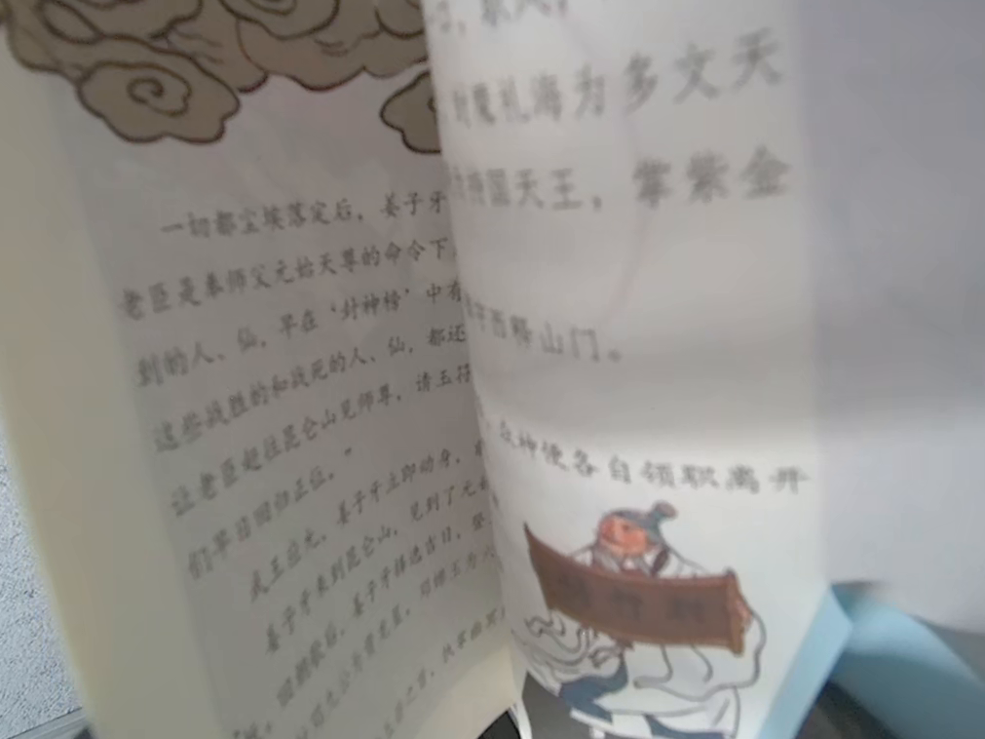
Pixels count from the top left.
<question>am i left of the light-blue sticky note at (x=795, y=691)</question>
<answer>Yes</answer>
